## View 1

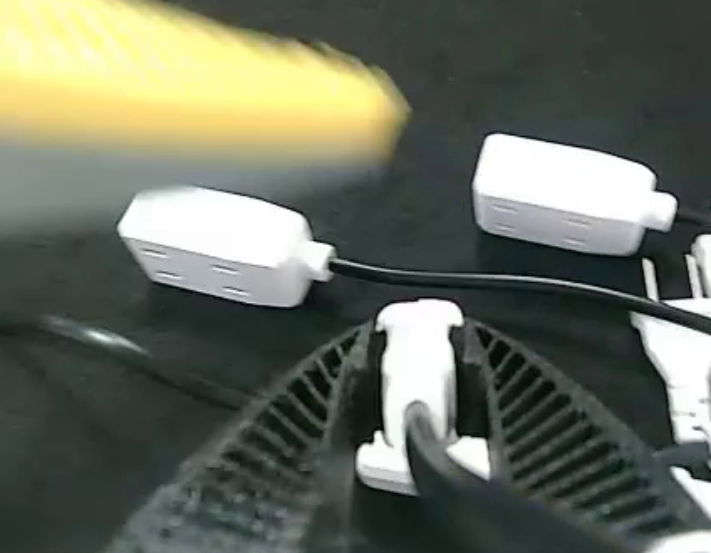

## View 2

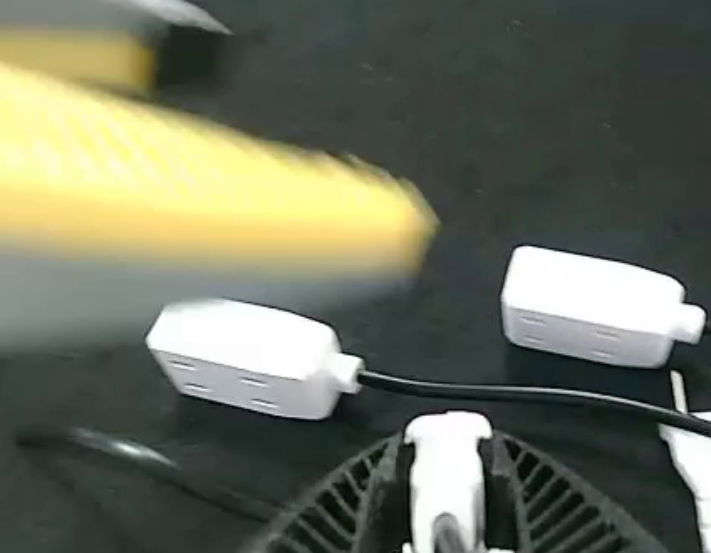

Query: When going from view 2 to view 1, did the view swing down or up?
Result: down
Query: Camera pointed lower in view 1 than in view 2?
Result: yes
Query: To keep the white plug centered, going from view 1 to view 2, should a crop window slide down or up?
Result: down
